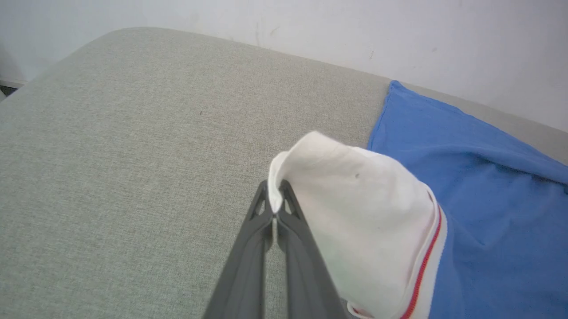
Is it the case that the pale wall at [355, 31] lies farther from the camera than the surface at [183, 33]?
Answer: yep
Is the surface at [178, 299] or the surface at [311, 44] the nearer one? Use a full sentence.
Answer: Weighing the surface at [178, 299] against the surface at [311, 44] for camera distance, the nearer is the surface at [178, 299].
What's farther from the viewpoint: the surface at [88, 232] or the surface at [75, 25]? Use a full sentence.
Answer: Of the two, the surface at [88, 232] and the surface at [75, 25], the farther is the surface at [75, 25].
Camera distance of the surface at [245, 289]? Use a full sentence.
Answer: The camera is separated from the surface at [245, 289] by 5.6 cm.
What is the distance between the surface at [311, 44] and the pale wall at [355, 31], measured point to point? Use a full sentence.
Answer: Taking depth into account, the surface at [311, 44] and the pale wall at [355, 31] are 9.9 cm apart.
